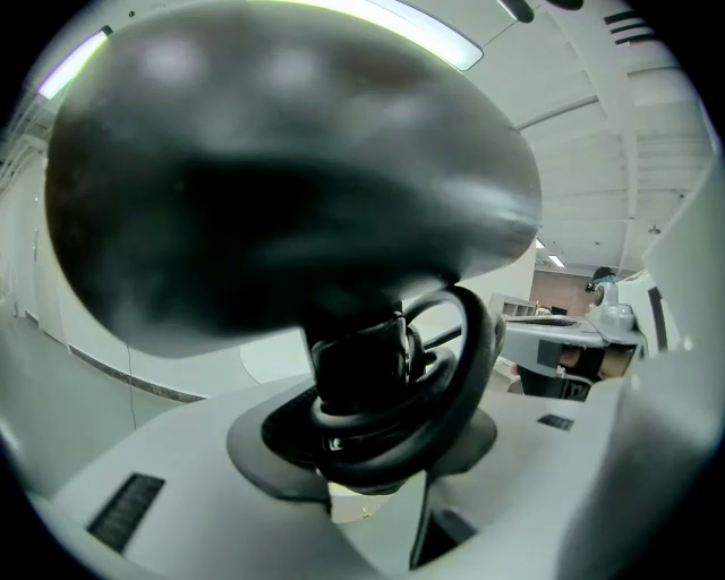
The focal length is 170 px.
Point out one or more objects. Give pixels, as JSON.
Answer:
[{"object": "looped cord", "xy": [469, 374]}]

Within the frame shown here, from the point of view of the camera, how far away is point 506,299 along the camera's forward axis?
4.247 ft
